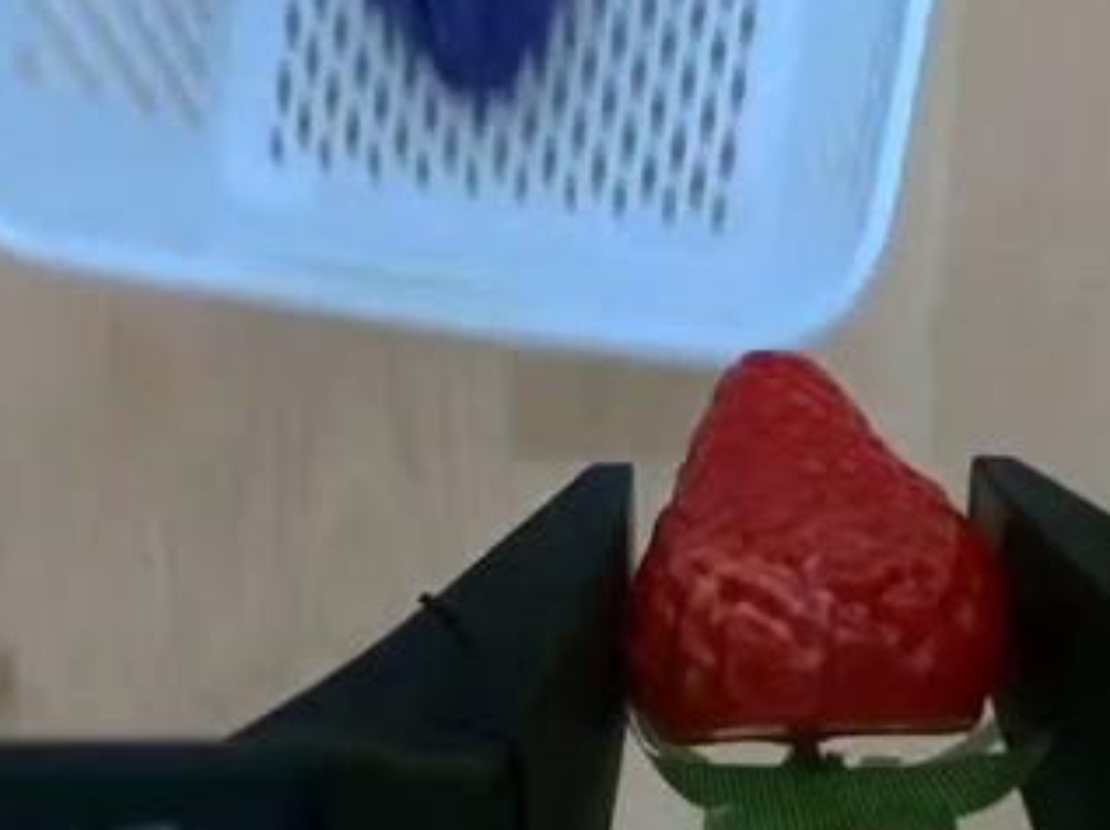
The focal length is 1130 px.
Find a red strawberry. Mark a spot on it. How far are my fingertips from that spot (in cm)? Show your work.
Where the fingertips would meet: pixel (804, 510), depth ≈ 10.9 cm
Red strawberry: pixel (814, 583), depth ≈ 8.7 cm
Ahead = object depth - fingertip depth = 8.7 - 10.9 = -2.2 cm
Right of the fingertips ≈ -0.1 cm
Down from the fingertips ≈ 0.2 cm
Straight-line distance = √(ahead² + right² + down²) = √((-2.2)² + (-0.1)² + 0.2²) = 2.2 cm
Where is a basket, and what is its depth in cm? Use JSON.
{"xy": [190, 134], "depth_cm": 23.7}
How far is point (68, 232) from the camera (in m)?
0.180
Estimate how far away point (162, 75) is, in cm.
22.5
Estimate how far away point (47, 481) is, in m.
0.267
